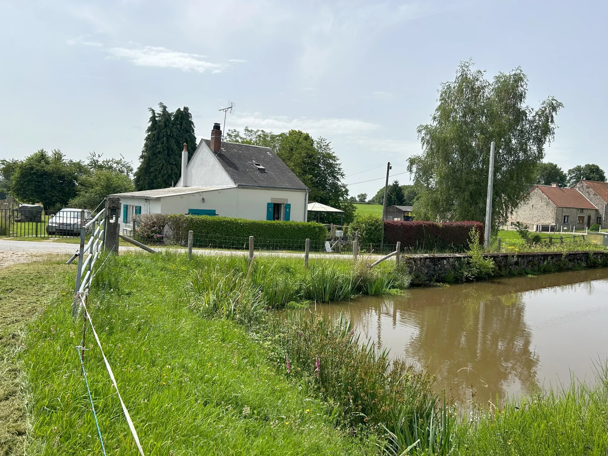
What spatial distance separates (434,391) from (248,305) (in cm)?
356

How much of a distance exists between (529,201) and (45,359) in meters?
60.0

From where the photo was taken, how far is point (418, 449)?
161 inches

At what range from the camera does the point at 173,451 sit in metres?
2.92

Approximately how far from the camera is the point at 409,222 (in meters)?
22.2

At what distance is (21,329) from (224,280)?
182 inches

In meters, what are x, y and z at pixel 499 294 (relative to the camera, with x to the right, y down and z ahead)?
(6.92, 2.34, 15.27)

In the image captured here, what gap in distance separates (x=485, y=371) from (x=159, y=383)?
5795 millimetres

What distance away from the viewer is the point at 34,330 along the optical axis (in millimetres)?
4316

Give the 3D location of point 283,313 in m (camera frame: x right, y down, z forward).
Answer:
(-0.46, 1.93, 9.79)

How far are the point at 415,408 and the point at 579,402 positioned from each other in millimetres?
1728

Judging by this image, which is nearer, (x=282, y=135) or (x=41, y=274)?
(x=41, y=274)

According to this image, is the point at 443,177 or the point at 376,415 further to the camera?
the point at 443,177

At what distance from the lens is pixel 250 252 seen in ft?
40.5

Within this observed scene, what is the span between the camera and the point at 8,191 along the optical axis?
42.1 metres

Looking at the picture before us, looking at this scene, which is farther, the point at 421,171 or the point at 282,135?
the point at 282,135

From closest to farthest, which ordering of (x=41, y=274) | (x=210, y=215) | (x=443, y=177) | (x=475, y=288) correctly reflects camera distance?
(x=41, y=274)
(x=475, y=288)
(x=210, y=215)
(x=443, y=177)

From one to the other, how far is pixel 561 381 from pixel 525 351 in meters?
1.59

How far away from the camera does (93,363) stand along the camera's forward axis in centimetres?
381

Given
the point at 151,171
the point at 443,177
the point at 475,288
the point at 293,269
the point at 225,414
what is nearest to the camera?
the point at 225,414

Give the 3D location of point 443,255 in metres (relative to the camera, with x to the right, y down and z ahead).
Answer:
(5.46, 1.09, 16.95)

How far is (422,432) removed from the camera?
4.40 meters

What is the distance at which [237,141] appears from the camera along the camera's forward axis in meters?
55.0
